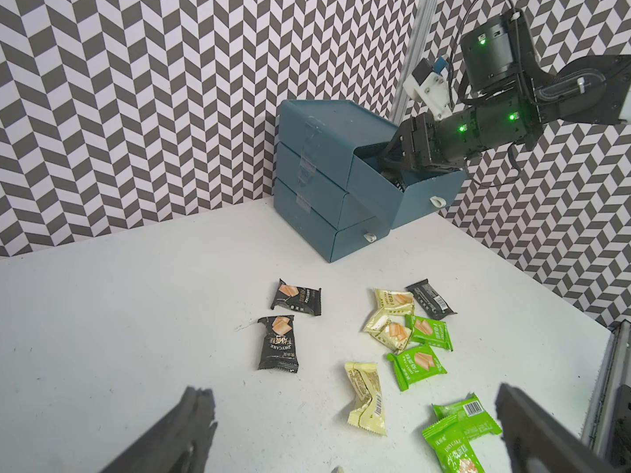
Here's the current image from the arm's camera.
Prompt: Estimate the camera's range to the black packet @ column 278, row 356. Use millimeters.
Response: The black packet @ column 278, row 356 sits about 401 millimeters away.

